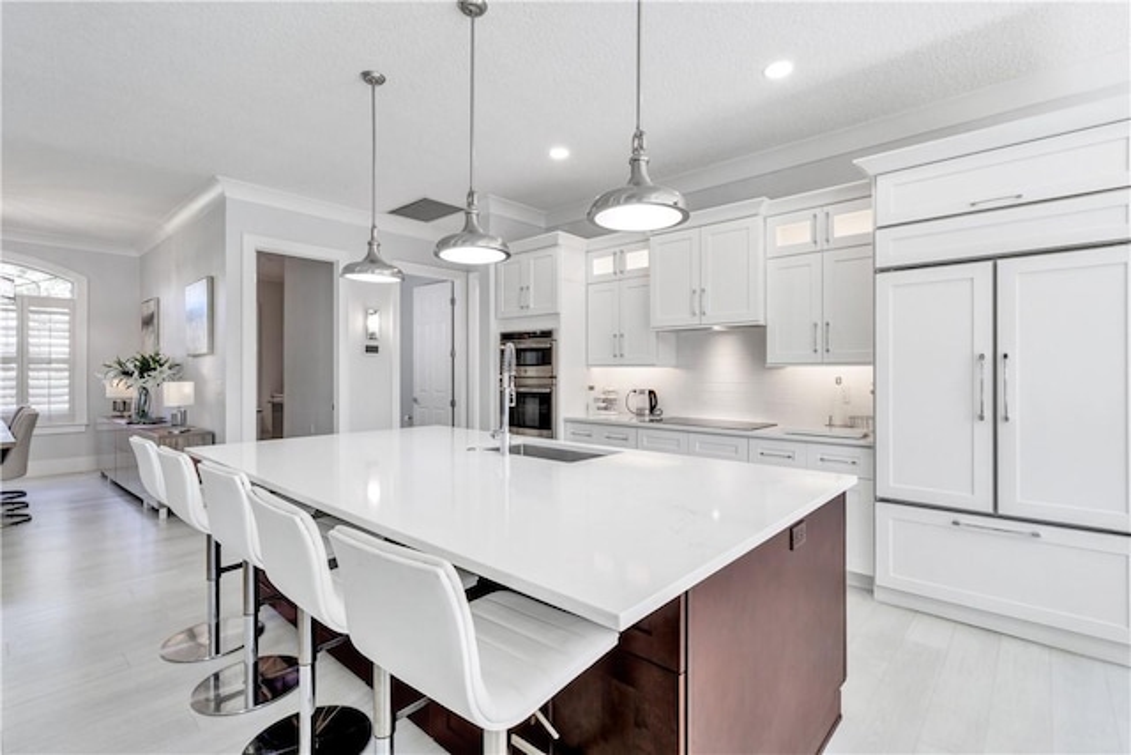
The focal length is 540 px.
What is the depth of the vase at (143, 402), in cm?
559.2
